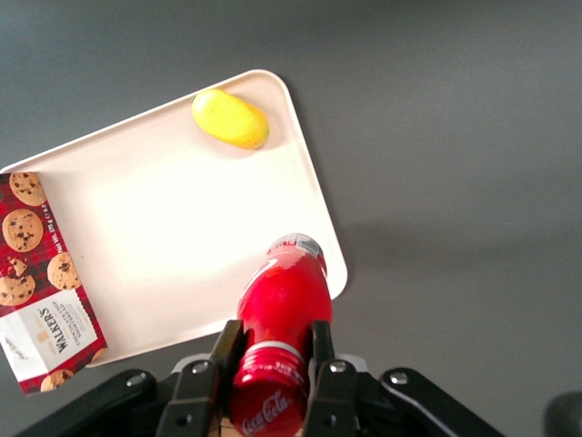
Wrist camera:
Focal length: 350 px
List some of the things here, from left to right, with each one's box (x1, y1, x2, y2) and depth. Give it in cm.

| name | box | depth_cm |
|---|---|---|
| red cookie box | [0, 172, 107, 394] | 38.4 |
| beige tray | [2, 70, 347, 365] | 41.2 |
| yellow lemon | [192, 88, 269, 149] | 34.3 |

